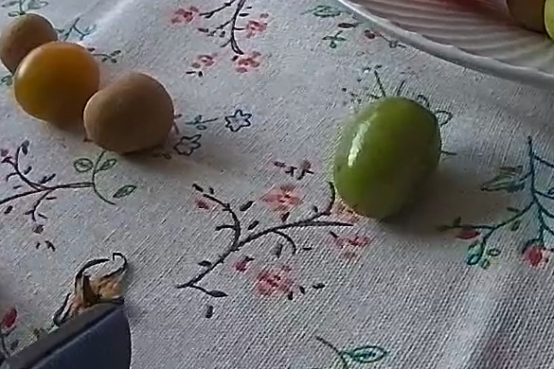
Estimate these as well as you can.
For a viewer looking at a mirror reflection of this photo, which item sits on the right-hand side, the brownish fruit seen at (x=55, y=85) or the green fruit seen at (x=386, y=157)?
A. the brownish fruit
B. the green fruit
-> A. the brownish fruit
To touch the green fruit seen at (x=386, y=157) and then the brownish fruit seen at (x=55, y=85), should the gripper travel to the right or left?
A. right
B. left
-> B. left
